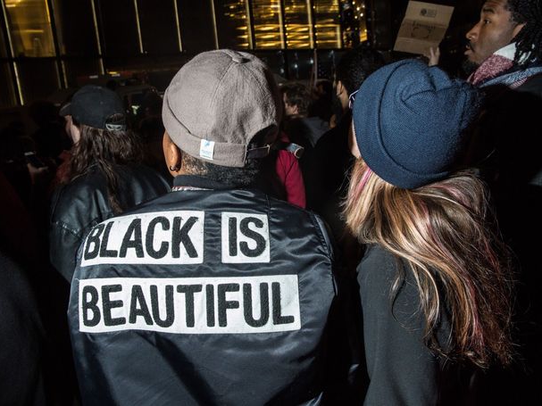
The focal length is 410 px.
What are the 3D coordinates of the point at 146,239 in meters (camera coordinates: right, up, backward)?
(-0.37, -0.11, -1.21)

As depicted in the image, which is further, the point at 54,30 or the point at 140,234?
the point at 54,30

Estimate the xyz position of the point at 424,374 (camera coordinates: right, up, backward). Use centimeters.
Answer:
(43, -48, -116)

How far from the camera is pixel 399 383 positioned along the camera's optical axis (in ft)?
3.75

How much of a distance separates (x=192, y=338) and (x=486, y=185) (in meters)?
1.05

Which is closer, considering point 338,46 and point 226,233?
point 226,233

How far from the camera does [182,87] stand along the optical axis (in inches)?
50.2

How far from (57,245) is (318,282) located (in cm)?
163

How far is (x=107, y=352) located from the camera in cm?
118

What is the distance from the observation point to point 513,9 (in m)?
2.40

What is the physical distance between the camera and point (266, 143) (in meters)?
1.37

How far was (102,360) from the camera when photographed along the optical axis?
1.18 m

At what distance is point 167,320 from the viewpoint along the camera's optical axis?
45.9 inches

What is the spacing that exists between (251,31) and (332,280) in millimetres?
14771

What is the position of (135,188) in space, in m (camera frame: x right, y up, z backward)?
(-0.82, 0.09, -2.44)

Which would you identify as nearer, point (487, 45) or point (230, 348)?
point (230, 348)

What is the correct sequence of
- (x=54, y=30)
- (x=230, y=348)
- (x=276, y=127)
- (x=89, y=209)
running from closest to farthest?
(x=230, y=348)
(x=276, y=127)
(x=89, y=209)
(x=54, y=30)

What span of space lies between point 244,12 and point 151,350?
49.7 feet

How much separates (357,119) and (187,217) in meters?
0.63

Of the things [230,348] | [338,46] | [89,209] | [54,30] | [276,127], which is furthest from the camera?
[338,46]

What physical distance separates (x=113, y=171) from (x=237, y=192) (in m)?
1.40

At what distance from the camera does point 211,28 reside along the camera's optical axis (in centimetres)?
1379

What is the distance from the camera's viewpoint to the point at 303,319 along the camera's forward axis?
3.78 ft
